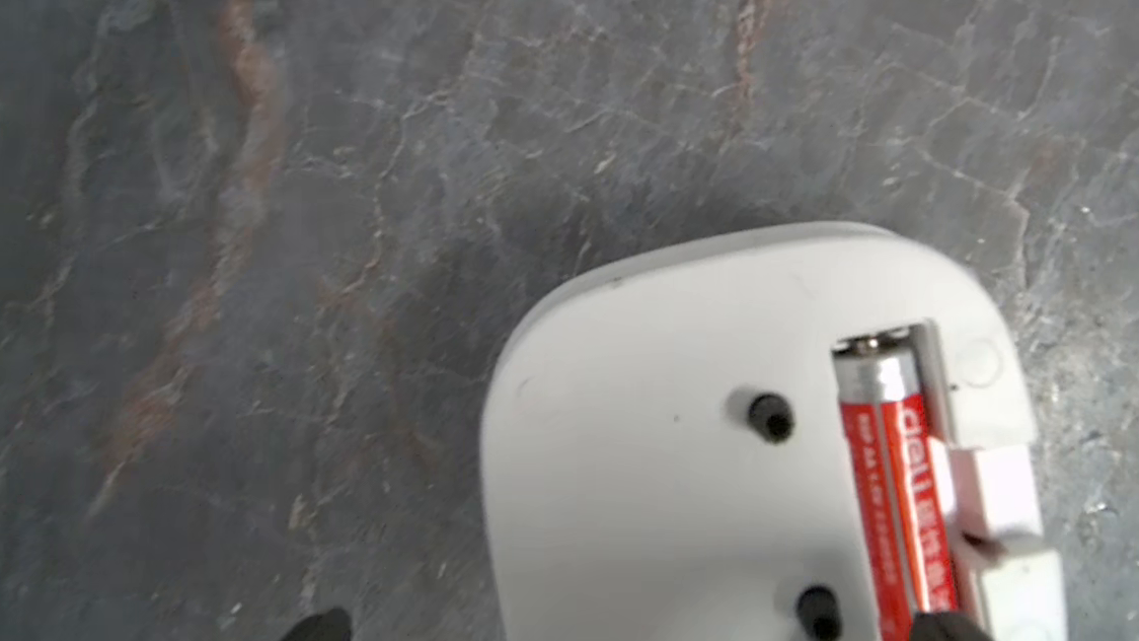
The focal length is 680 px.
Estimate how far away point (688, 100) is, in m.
0.144
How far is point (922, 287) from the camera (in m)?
0.109
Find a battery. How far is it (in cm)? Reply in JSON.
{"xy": [883, 396], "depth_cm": 10.9}
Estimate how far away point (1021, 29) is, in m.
0.143
